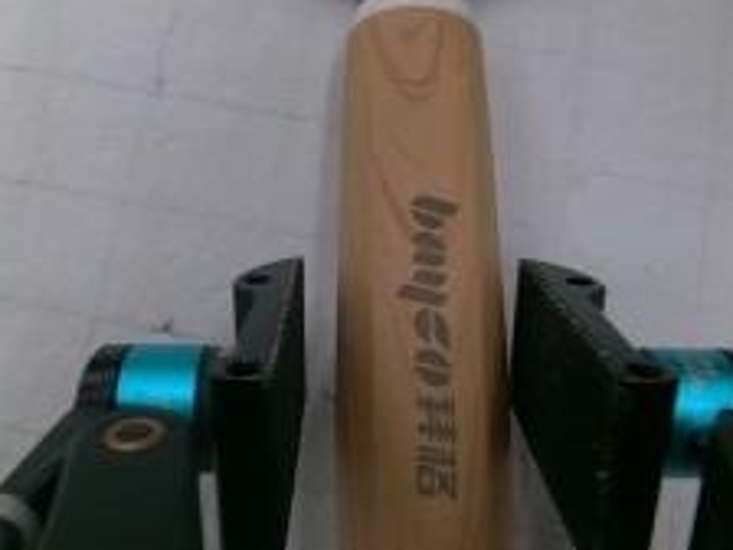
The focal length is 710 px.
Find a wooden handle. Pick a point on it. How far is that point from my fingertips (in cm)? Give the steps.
Where the fingertips would meet: at (404, 331), depth ≈ 11.4 cm
Wooden handle: at (423, 365), depth ≈ 9.0 cm
Forward = object depth − fingertip depth = 9.0 − 11.4 = -2.4 cm
Right of the fingertips ≈ 0.1 cm
Down from the fingertips ≈ 0.3 cm
Distance = √(forward² + right² + down²) = √((-2.4)² + 0.1² + 0.3²) = 2.4 cm
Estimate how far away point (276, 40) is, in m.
0.12
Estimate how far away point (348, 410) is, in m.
0.09
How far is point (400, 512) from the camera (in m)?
0.09
